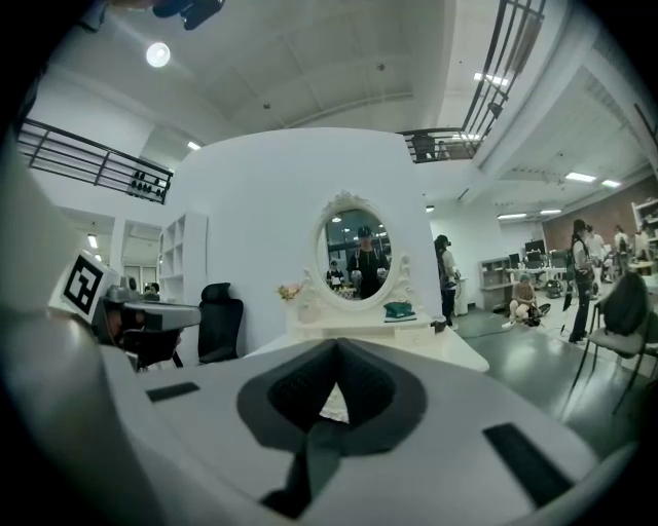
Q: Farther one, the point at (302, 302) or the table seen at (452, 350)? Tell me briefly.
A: The point at (302, 302) is more distant.
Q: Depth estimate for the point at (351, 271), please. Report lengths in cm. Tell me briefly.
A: Estimated at 94.8 cm.
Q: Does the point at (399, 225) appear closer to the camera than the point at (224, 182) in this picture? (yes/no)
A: Yes.
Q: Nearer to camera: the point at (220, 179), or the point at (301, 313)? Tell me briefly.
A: The point at (301, 313) is closest.
